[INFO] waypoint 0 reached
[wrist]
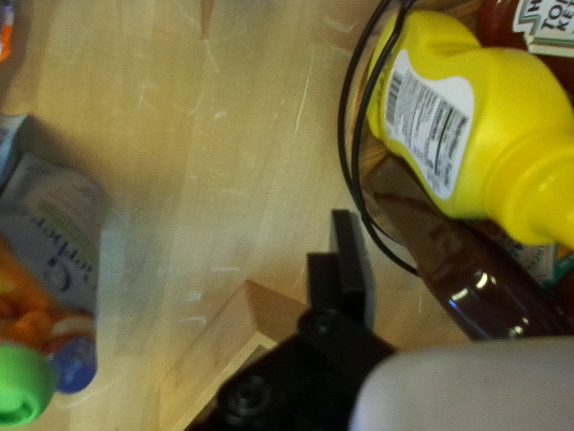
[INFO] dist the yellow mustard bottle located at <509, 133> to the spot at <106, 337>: 31.3 cm
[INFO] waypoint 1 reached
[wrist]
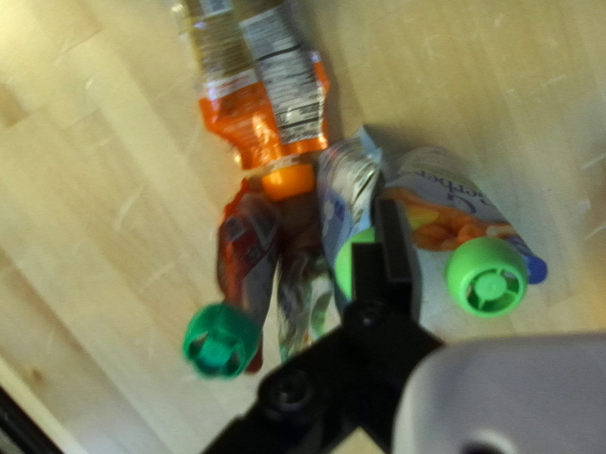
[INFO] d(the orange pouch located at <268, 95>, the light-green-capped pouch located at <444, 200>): 13.0 cm
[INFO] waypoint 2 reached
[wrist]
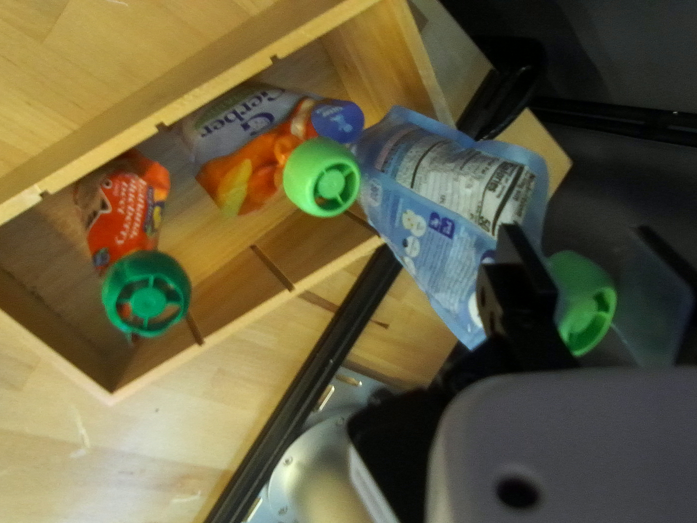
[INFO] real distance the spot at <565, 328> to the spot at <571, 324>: 0.3 cm
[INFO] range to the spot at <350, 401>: 47.0 cm
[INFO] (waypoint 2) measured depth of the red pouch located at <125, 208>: 24.6 cm
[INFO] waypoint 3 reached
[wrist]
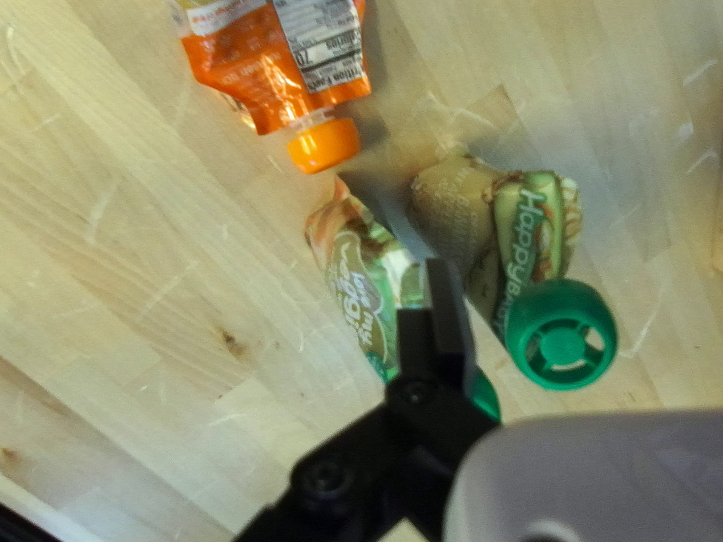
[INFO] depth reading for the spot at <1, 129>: 26.2 cm
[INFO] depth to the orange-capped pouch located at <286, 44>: 26.6 cm
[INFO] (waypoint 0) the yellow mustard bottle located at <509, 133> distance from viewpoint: 18.1 cm
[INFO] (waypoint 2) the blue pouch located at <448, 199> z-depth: 19.3 cm
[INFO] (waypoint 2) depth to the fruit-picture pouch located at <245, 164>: 23.6 cm
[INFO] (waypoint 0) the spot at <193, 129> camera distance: 30.4 cm
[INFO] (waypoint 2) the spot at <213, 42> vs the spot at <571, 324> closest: The spot at <571, 324>
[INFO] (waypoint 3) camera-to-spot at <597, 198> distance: 33.4 cm
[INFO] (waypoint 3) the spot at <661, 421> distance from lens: 9.0 cm
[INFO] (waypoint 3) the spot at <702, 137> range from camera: 33.0 cm
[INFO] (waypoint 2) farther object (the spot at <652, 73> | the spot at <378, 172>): The spot at <652, 73>
